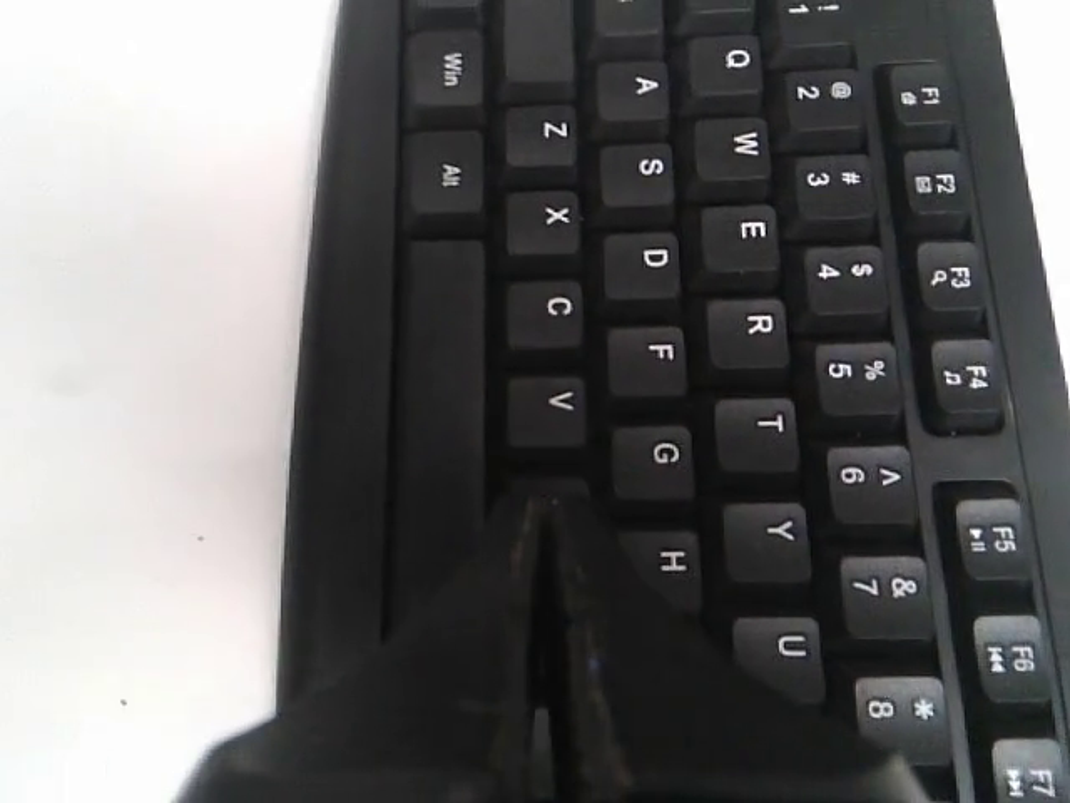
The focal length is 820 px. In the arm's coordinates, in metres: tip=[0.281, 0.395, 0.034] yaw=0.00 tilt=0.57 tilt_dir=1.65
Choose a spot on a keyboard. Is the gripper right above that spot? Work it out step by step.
Keyboard: pixel (651, 253)
Going straight down, the gripper lands at: (546, 591)
Error right in the picture ≈ 0.020 m
Error up in the picture ≈ 0.063 m
Picture right, in the arm's axes = (cos(yaw), sin(yaw)) = (cos(0.00), sin(0.00)) = (1.000, 0.000)
Picture up, in the arm's axes = (-sin(yaw), cos(yaw)) = (0.000, 1.000)
Move = error right × picture right + error up × picture up = 0.020 × (1.000, 0.000) + 0.063 × (0.000, 1.000) = (0.020, 0.063) m
Target = tip + move = (0.281, 0.395) + (0.020, 0.063) = (0.301, 0.458) m
Length of the move = √(0.020² + 0.063²) = 0.066 m
Lined up (within 0.02 m)? 0.066 ≥ 0.02, so no
